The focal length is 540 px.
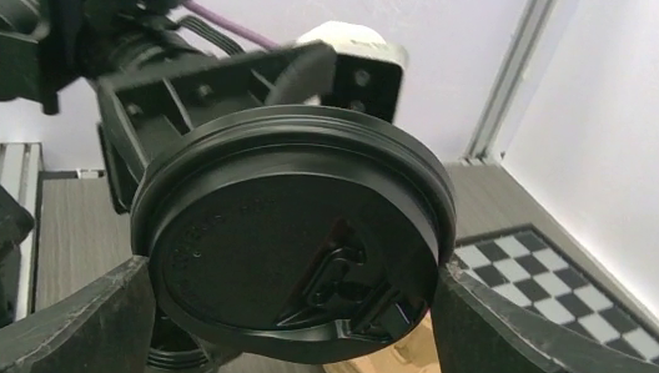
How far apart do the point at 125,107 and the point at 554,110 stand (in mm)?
787

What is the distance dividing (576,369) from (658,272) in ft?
2.415

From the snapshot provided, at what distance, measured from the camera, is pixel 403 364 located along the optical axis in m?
0.490

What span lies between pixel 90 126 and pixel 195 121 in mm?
597

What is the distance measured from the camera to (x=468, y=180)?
2.874 ft

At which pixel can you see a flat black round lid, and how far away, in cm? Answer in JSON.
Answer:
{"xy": [287, 235], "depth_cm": 13.0}

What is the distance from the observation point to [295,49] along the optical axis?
0.762 ft

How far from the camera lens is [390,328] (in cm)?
14.7

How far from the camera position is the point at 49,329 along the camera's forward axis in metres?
0.092

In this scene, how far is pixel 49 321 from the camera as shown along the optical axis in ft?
0.315

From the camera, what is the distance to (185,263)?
0.134 metres

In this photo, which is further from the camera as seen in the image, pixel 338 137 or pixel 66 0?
pixel 66 0

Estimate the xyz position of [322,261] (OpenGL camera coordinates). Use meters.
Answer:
(-0.002, -0.019, -0.136)

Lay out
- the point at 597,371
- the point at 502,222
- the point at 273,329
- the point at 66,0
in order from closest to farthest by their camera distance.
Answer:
the point at 597,371 < the point at 273,329 < the point at 66,0 < the point at 502,222

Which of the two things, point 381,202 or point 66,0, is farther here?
point 66,0

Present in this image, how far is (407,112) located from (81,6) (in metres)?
0.683

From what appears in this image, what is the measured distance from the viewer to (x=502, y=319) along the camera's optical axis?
104mm

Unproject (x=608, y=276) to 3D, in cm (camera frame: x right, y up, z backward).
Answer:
(37.4, -12.1, -73.4)
